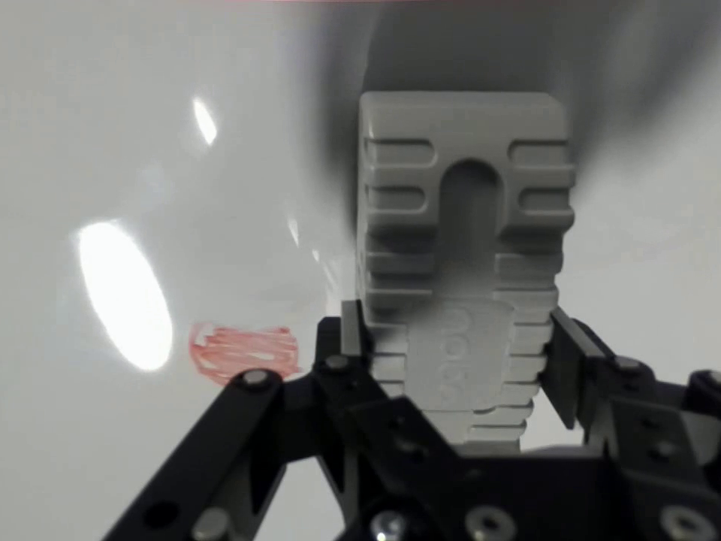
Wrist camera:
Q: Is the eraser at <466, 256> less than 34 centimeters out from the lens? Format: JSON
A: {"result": true}
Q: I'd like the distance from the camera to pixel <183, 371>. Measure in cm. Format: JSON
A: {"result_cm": 20.2}
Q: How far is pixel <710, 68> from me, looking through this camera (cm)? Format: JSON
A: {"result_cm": 18.1}
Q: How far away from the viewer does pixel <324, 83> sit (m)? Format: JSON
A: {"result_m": 0.161}
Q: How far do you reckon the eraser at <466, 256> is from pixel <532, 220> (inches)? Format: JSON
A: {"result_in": 0.8}
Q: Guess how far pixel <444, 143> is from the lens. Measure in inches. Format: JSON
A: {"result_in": 5.3}
